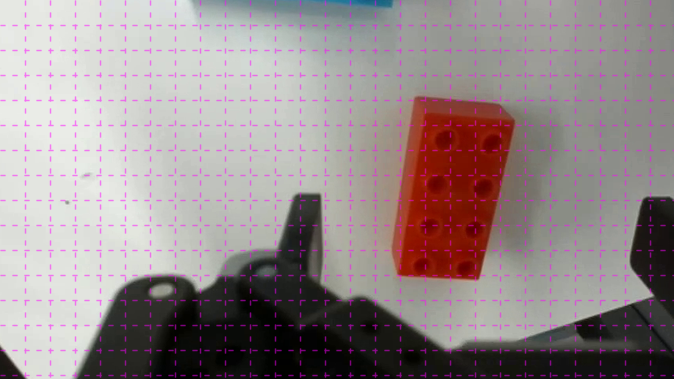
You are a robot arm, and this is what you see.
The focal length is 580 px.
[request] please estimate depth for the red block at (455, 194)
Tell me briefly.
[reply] Depth: 8.1 in.
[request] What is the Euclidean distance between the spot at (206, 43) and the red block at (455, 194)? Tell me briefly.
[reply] Somewhere around 4.0 in.
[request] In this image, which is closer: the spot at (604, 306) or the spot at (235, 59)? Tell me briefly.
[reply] The spot at (235, 59), I think.
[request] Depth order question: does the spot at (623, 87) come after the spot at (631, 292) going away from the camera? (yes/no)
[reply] No
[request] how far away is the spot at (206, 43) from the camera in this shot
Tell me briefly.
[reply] Maybe 8.0 in.
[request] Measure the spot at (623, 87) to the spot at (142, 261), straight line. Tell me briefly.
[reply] Straight line: 7.8 in.
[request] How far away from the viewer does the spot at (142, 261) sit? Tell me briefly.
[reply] That's 9.3 in.
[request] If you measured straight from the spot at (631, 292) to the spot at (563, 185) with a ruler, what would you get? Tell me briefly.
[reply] Somewhere around 2.5 in.
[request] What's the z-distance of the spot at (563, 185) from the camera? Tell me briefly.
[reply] About 8.9 in from the camera.
